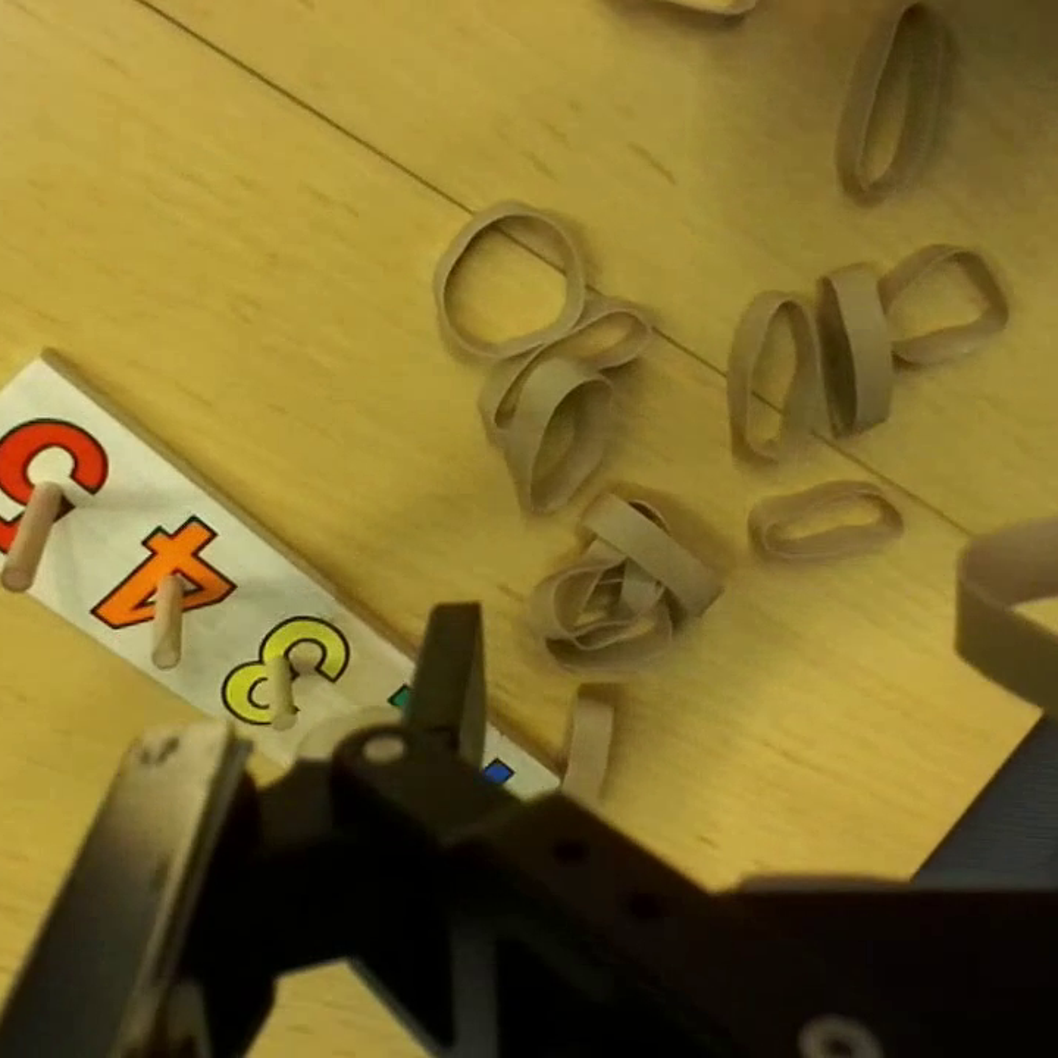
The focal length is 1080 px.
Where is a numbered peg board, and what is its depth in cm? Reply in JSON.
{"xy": [150, 523], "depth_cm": 29.3}
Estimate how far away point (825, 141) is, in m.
0.32
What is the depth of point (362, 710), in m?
0.34
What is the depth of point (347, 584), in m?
0.33
